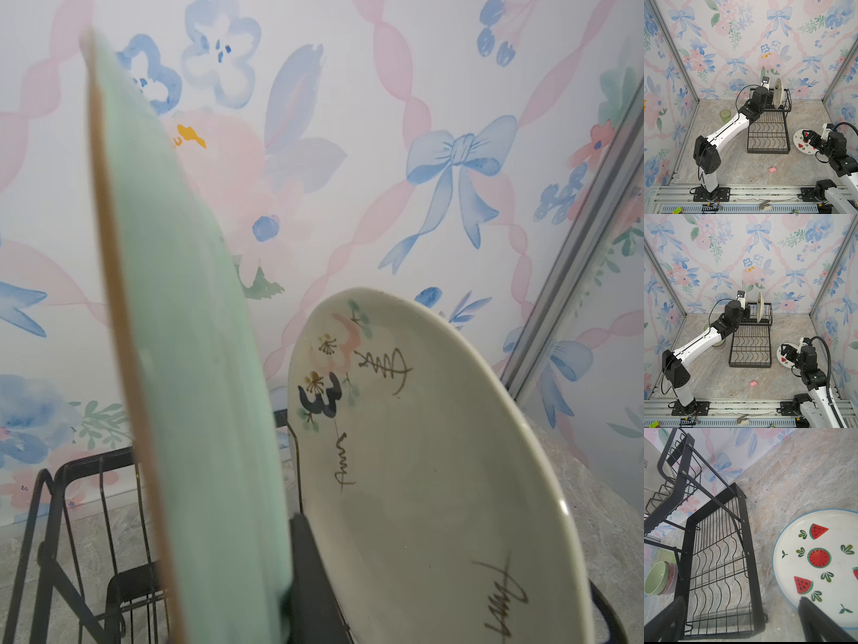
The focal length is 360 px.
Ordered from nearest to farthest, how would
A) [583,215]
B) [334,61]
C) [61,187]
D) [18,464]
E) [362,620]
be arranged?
[362,620]
[61,187]
[334,61]
[18,464]
[583,215]

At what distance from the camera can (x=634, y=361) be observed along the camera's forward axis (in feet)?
1.964

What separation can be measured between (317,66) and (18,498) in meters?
0.588

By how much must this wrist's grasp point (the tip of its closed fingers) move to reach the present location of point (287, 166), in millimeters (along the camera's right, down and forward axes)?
(-19, -201, 280)

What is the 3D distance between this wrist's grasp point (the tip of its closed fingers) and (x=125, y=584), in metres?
0.349

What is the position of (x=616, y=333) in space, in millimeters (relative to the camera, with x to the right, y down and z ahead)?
(411, 17, 612)

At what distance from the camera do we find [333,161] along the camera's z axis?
39.2 centimetres

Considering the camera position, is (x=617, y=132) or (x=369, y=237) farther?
(x=617, y=132)

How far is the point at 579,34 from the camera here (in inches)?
17.75

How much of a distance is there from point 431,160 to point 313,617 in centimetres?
45.8

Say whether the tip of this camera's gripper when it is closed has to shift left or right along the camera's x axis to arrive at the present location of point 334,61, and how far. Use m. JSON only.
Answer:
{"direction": "right", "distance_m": 0.026}

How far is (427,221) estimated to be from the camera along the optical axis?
0.488 m

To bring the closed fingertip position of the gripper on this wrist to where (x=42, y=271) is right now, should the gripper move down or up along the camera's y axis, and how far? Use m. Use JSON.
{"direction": "up", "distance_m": 0.099}

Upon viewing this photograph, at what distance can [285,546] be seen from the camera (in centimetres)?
7.0

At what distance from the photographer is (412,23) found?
1.192 feet

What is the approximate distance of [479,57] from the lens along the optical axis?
0.411 metres

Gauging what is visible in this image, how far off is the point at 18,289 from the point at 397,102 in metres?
0.417

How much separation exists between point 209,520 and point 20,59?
348mm

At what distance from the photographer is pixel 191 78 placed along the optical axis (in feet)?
0.971

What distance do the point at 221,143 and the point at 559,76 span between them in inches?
15.34

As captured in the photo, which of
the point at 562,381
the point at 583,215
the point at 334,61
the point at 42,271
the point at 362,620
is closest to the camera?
the point at 362,620

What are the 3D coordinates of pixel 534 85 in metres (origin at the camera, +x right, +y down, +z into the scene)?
(0.225, -0.244, 0.458)

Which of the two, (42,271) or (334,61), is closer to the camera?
(42,271)

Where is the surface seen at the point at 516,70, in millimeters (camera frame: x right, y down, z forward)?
(199, -250, 439)

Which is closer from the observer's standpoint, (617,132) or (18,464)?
(18,464)

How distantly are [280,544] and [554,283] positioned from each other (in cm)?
68.5

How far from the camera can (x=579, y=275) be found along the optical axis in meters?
0.629
